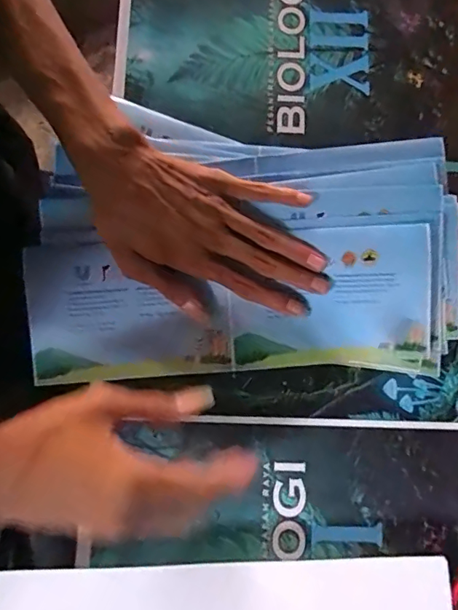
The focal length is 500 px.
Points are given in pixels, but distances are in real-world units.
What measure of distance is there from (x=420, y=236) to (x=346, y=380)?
126 mm

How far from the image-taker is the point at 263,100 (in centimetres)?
42.3

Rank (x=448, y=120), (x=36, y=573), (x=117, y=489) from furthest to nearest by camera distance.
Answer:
(x=448, y=120), (x=36, y=573), (x=117, y=489)

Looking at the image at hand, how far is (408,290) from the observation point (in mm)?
379

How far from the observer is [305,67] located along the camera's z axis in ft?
1.411

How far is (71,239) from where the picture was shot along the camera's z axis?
1.238 ft

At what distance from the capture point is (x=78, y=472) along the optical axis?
0.900 ft

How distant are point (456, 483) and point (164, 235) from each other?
0.953 ft

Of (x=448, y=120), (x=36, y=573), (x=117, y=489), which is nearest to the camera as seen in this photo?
(x=117, y=489)

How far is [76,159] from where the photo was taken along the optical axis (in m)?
0.341

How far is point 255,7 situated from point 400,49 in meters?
0.137

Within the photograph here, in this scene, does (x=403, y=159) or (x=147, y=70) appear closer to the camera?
(x=403, y=159)

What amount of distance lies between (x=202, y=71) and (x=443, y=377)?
33.0 centimetres

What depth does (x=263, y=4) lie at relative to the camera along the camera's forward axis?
437 mm

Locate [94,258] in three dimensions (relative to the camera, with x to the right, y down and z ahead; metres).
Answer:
(-0.103, -0.037, 0.379)

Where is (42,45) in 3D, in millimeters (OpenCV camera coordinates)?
(-126, -175, 325)

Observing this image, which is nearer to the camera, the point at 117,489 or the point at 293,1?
the point at 117,489

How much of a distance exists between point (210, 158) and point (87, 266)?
0.421 ft

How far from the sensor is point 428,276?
376 mm

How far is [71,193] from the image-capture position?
14.89 inches

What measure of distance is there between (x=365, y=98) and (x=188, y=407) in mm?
307

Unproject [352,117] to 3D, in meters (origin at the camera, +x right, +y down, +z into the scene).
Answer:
(0.109, -0.166, 0.425)

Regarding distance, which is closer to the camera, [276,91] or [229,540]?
[229,540]
